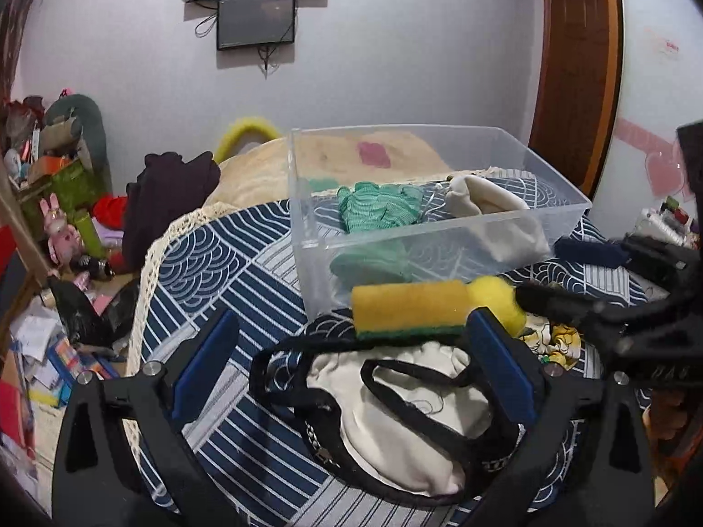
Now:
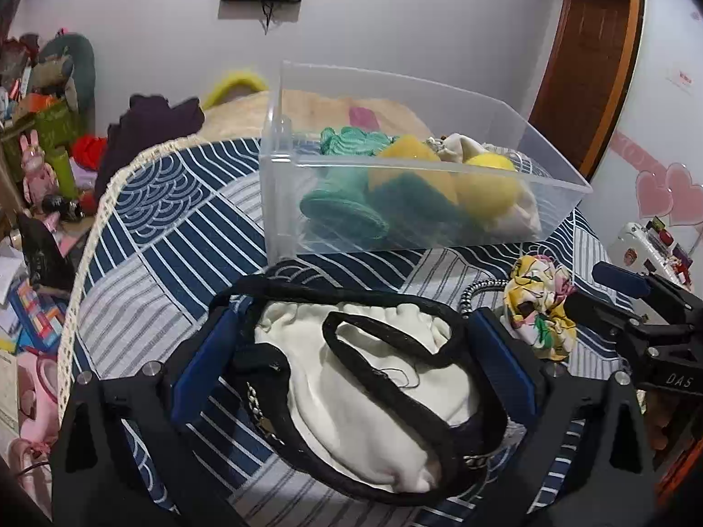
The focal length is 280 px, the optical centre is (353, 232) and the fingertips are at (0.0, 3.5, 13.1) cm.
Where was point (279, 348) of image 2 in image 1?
[328, 391]
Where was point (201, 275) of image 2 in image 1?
[251, 337]
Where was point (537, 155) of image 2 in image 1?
[540, 173]
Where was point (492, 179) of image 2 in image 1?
[497, 223]
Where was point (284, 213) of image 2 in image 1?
[318, 278]
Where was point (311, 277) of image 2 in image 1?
[346, 328]
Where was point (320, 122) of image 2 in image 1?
[332, 165]
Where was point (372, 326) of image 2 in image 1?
[401, 366]
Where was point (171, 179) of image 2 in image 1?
[207, 250]
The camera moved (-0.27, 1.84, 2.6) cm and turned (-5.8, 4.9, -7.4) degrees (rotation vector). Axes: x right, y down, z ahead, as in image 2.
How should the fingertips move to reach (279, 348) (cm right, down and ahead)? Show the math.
Match in image 1: (328, 391)
Lens distortion: too large to triangulate
Estimated depth ≈ 10.4 cm
Right of the camera ≈ -3.0 cm
Down from the camera ≈ 4.7 cm
From the fingertips = (right, down, depth) − fingertips = (-3.0, 4.7, 10.4) − (0.0, 3.5, 13.1) = (-3.0, 1.2, -2.7) cm
If I closed now, would that point be between the fingertips? maybe
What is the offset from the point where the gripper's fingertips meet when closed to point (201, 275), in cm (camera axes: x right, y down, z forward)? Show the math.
Match in image 1: (251, 337)
Lens distortion: too large to triangulate
Estimated depth ≈ 14.8 cm
Right of the camera ≈ -9.1 cm
Down from the camera ≈ 2.6 cm
From the fingertips = (right, down, depth) − fingertips = (-9.1, 2.6, 14.8) − (0.0, 3.5, 13.1) = (-9.1, -0.9, 1.7) cm
If I closed now, would that point be between the fingertips? no
